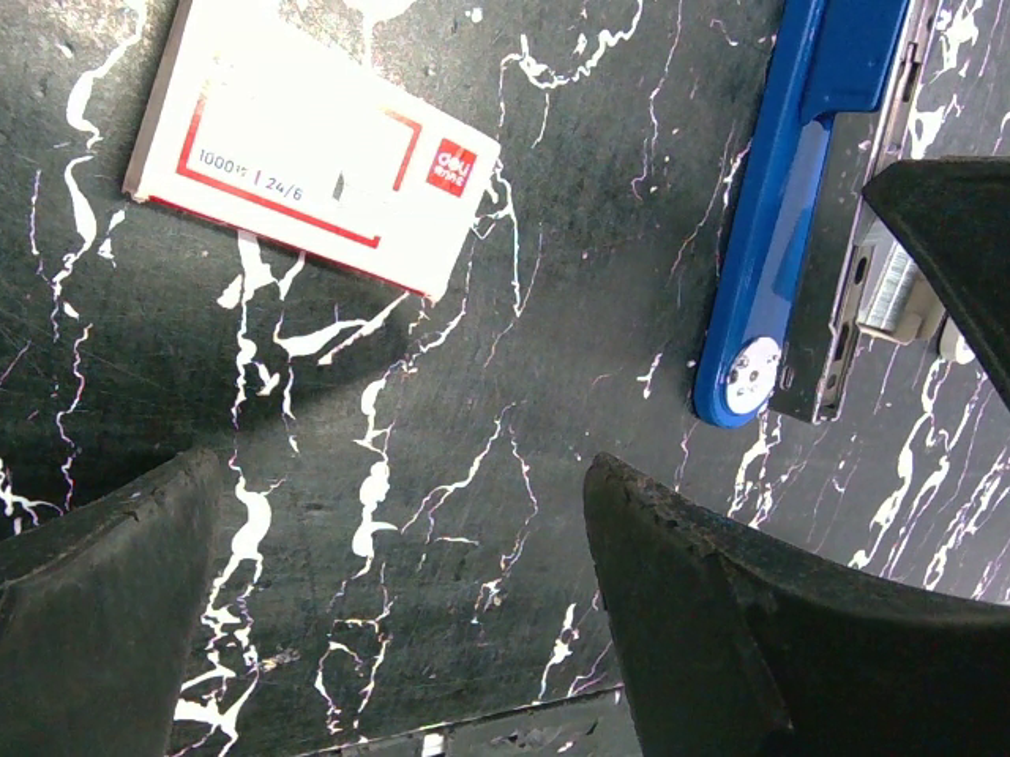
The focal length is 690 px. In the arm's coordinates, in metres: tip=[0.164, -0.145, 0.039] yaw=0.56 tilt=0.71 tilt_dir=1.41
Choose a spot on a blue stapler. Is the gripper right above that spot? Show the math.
Blue stapler: pixel (838, 35)
Spot straight below the gripper: (345, 420)
Error right in the image ≈ 0.147 m
Error up in the image ≈ 0.094 m
Image right, in the arm's axes = (cos(yaw), sin(yaw)) = (cos(0.56), sin(0.56)) = (0.847, 0.531)
Image up, in the arm's axes = (-sin(yaw), cos(yaw)) = (-0.531, 0.847)
Move = error right * image right + error up * image up = 0.147 * (0.847, 0.531) + 0.094 * (-0.531, 0.847) = (0.075, 0.158) m
Goal = tip + move = (0.164, -0.145) + (0.075, 0.158) = (0.239, 0.013) m
Distance to move = sqrt(0.075^2 + 0.158^2) = 0.175 m
Lined up (within 0.02 m)? 0.175 >= 0.02, so no
